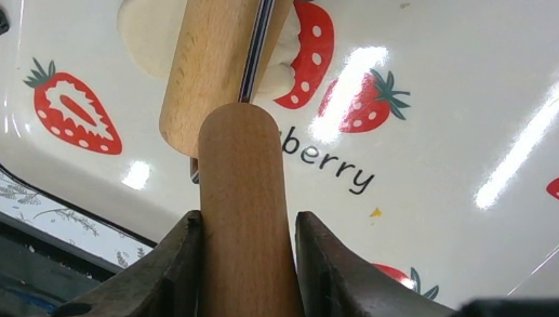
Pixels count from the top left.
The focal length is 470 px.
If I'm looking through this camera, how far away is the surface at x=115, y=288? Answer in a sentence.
Measured from the camera, the surface at x=115, y=288 is 84 millimeters away.
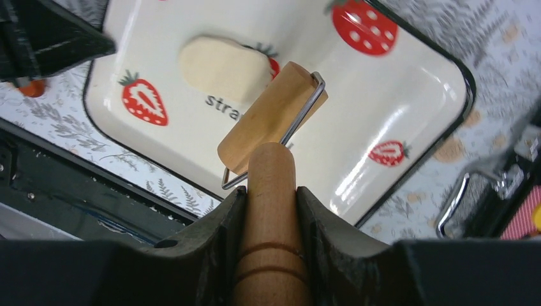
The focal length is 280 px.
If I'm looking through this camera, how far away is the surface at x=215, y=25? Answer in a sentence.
Measured from the camera, the surface at x=215, y=25 is 273 millimeters away.
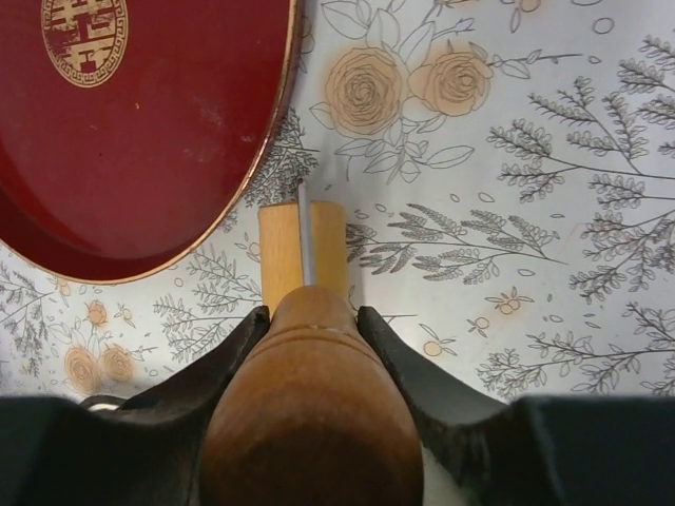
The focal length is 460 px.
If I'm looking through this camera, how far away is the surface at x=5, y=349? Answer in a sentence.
Measured from the camera, the surface at x=5, y=349 is 364 millimeters away.
